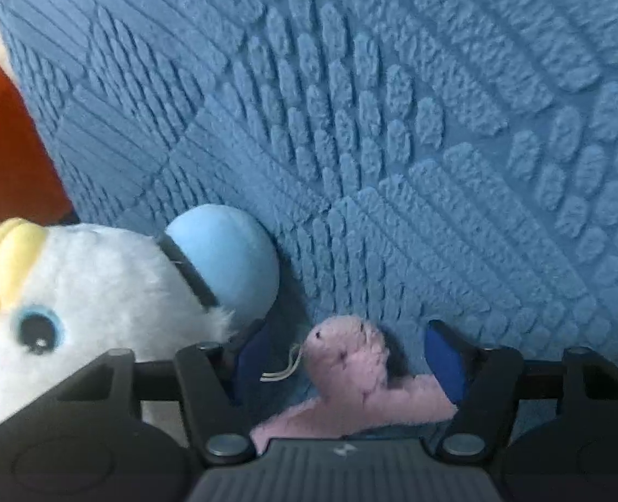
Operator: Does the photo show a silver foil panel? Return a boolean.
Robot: false
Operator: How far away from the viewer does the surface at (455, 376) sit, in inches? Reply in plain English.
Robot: The surface at (455, 376) sits about 3.8 inches away.
